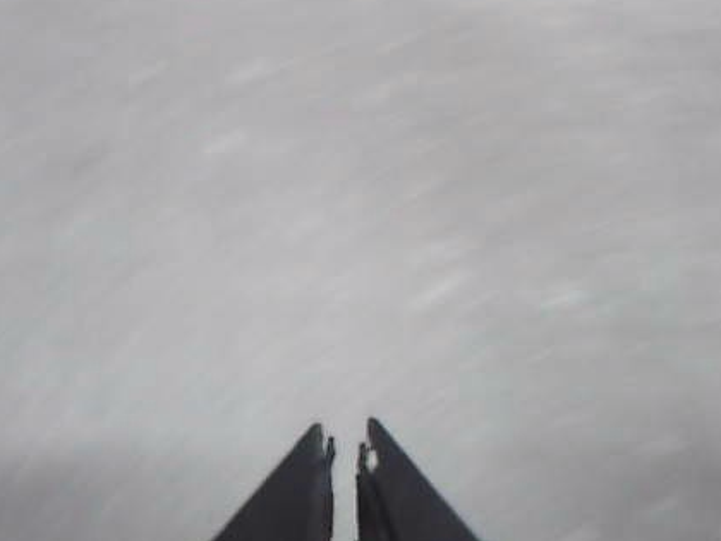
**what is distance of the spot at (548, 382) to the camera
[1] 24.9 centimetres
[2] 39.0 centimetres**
[2]

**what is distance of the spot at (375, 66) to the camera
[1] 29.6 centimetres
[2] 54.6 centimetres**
[2]

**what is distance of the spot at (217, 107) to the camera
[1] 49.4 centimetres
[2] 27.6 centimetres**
[1]

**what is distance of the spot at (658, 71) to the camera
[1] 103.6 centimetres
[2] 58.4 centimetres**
[2]

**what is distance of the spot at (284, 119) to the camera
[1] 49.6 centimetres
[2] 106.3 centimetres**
[1]

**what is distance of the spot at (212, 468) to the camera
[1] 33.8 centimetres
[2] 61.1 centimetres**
[1]

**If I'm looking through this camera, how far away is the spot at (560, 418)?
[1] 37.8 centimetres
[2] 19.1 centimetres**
[1]

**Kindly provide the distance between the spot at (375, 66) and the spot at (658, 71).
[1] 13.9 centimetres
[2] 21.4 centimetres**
[2]

